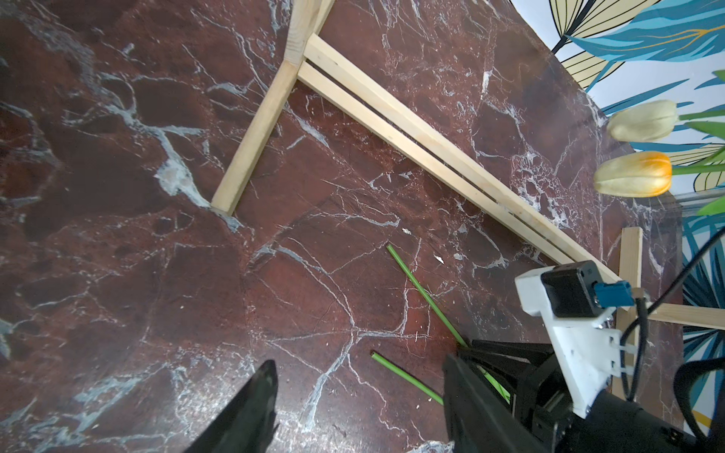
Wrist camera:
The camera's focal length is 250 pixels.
Q1. Point (619,51) is it farther from camera than point (472,326)? True or false?
A1. true

Q2. I'm trying to figure out if point (352,280) or point (510,285) is closer to the camera. Which?
A2. Weighing point (352,280) against point (510,285) for camera distance, the nearer is point (352,280).

Q3. Is point (244,333) less than 40 centimetres from the camera? True or false?
A3. true

